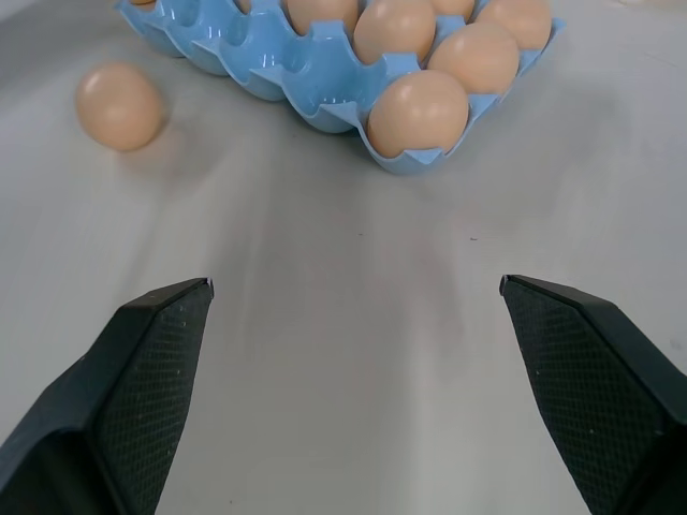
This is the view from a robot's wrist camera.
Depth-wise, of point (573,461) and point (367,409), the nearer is point (573,461).
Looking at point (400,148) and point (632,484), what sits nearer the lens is point (632,484).
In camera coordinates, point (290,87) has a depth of 0.233 meters.
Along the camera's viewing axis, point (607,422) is 0.066 meters out.
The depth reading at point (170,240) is 0.201 meters.
